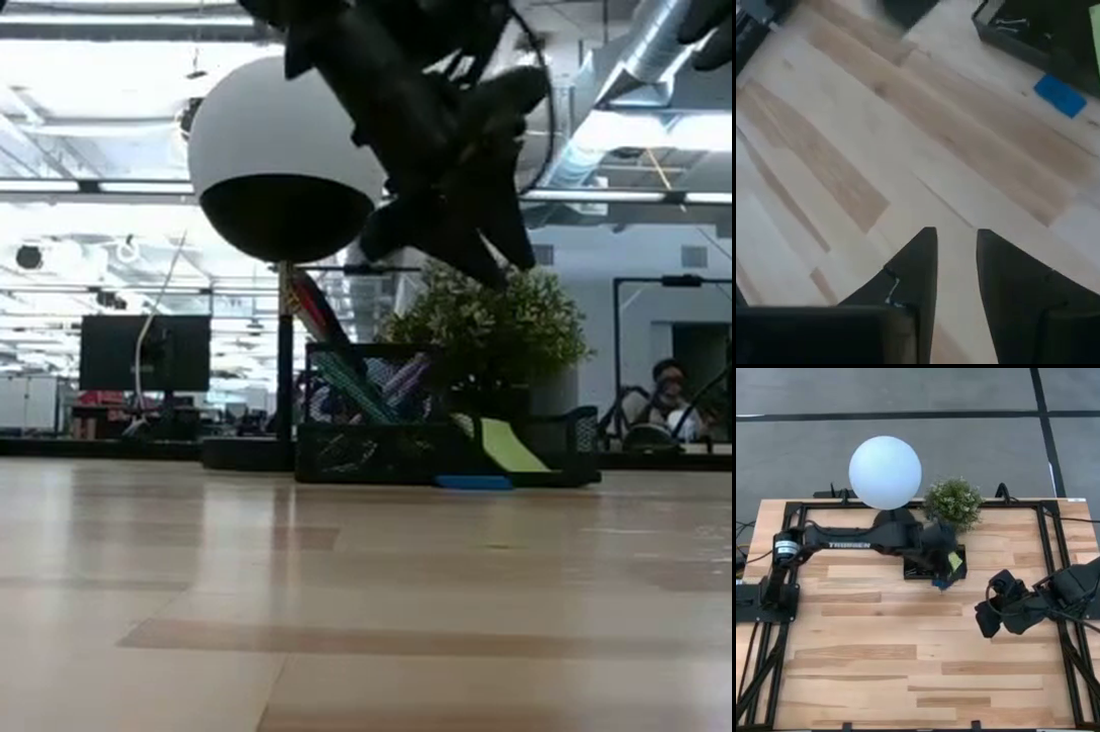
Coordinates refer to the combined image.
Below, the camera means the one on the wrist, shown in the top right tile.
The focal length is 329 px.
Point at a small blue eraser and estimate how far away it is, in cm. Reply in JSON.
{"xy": [1061, 96], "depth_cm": 32.3}
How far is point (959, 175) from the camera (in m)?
0.349
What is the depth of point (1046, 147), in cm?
31.8
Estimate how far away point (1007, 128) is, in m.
0.339
